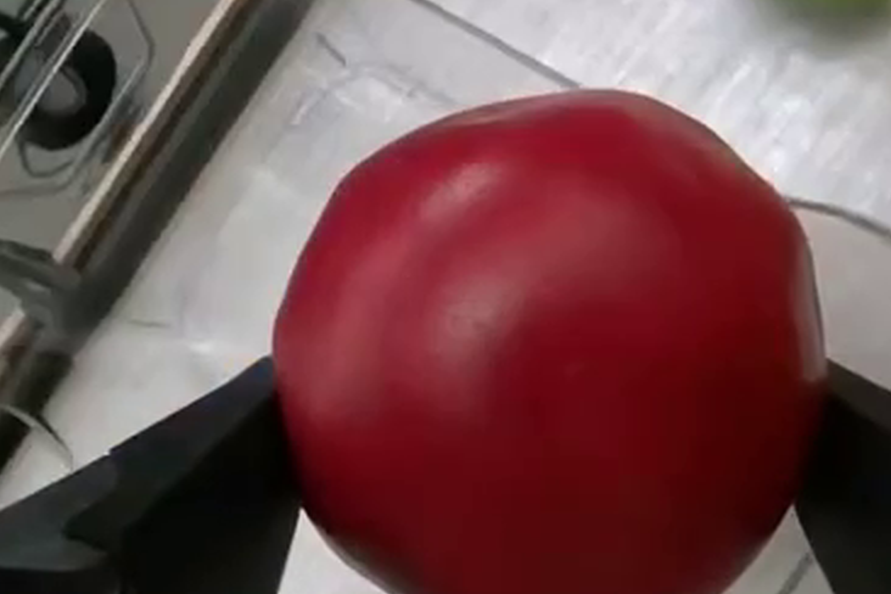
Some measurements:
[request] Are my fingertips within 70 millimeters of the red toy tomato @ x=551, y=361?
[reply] Yes
